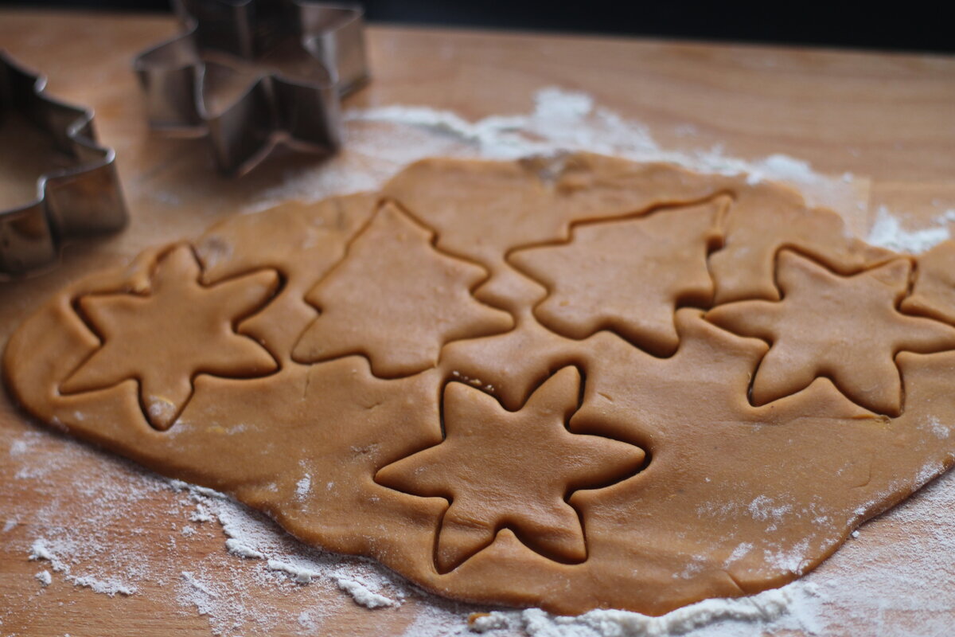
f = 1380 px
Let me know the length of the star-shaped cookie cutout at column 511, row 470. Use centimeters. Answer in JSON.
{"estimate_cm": 7.3}
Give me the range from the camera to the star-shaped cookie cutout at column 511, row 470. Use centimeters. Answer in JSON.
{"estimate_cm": 38.1}
